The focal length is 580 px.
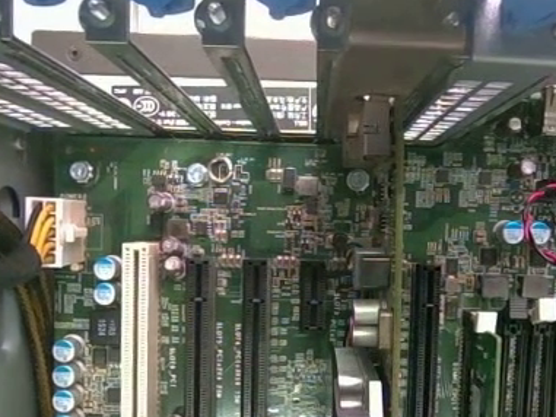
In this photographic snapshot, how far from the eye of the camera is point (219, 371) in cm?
21.0

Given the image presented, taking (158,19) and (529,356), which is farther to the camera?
(529,356)

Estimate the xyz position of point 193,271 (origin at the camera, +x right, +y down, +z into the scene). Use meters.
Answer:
(-0.030, 0.023, 0.210)

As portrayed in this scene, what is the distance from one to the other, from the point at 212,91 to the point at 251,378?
0.110 metres

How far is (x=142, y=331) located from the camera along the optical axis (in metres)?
0.203

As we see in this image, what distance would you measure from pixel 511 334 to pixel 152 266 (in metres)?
0.132

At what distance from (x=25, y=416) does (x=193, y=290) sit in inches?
2.93

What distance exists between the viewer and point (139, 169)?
21.5cm

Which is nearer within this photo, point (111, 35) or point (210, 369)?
point (111, 35)

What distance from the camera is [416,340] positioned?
204 millimetres

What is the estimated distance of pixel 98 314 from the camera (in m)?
0.212

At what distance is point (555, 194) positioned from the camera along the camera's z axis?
203mm

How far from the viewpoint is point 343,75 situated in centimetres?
12.1

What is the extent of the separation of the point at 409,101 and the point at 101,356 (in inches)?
5.68

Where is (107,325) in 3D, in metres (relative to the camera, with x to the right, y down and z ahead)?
(-0.061, 0.043, 0.211)

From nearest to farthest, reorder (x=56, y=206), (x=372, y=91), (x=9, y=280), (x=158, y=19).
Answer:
(x=158, y=19) → (x=372, y=91) → (x=9, y=280) → (x=56, y=206)

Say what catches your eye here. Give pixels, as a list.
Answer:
- gpu (359,397)

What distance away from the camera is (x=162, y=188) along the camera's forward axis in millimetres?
215
